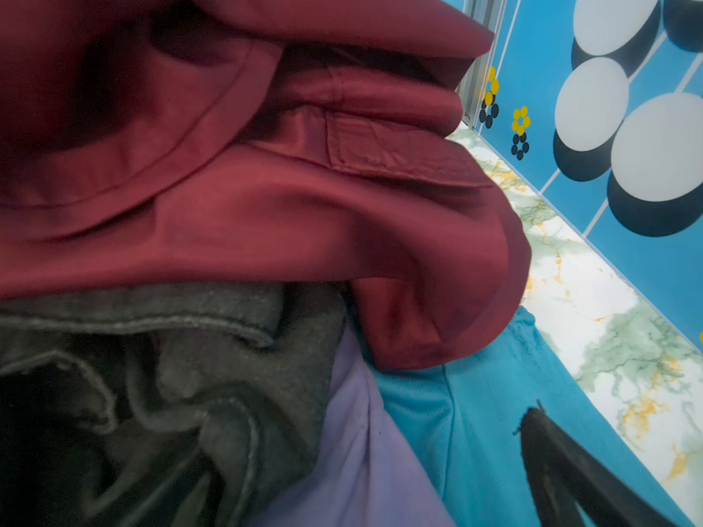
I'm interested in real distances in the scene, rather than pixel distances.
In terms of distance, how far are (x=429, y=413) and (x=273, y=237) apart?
0.374ft

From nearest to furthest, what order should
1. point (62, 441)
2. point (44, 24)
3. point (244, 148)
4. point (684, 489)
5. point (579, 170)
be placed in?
point (44, 24)
point (244, 148)
point (62, 441)
point (684, 489)
point (579, 170)

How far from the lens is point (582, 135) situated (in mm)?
281

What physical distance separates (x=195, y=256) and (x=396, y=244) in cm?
5.9

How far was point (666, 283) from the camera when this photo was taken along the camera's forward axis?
9.08 inches

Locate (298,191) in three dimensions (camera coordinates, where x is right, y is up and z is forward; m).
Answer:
(-0.013, 0.018, 0.079)

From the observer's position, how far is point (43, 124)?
6.7cm

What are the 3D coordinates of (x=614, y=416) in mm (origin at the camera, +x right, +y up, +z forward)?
(144, -79, 151)

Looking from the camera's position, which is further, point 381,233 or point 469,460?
point 469,460

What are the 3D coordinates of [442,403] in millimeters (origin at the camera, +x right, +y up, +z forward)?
(46, -66, 145)

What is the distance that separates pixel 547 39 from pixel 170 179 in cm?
40.2

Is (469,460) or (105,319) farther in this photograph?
(469,460)

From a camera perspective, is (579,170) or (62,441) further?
(579,170)

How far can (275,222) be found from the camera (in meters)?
0.08

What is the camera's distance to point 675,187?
0.21m

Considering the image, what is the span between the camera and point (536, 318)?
0.18 metres

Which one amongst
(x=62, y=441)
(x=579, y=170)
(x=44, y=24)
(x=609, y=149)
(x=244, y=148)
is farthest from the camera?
(x=579, y=170)

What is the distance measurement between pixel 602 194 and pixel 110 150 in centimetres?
36.8

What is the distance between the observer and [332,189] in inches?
3.20

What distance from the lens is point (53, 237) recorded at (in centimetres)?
7.2

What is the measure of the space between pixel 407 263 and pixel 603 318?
0.17m

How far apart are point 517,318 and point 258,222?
0.17 meters

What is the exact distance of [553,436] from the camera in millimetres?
74
